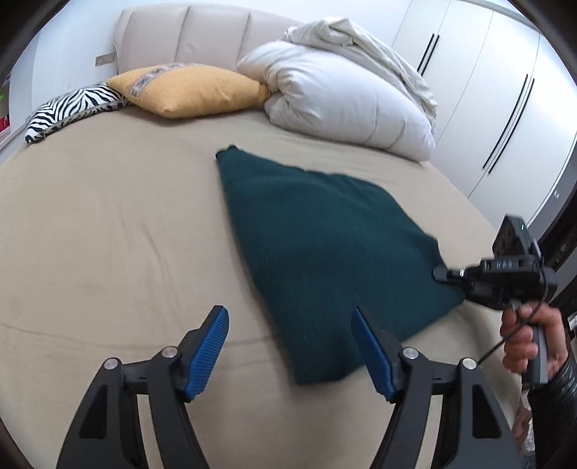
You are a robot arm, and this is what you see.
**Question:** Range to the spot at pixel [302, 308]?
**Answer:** 150 millimeters

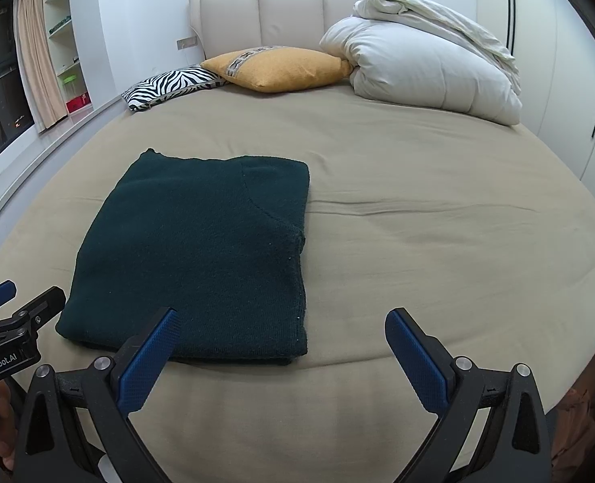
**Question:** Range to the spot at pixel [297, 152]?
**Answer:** 371 millimeters

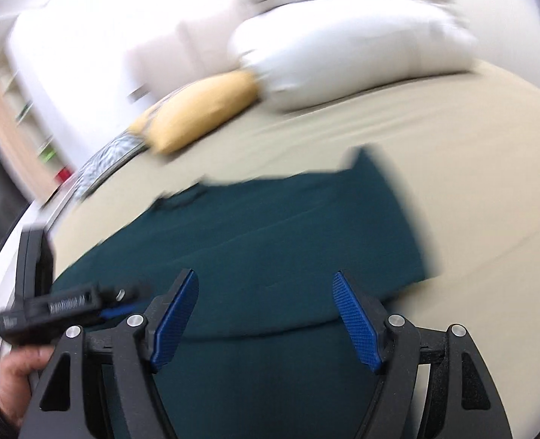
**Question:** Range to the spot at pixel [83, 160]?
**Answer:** 1529 millimeters

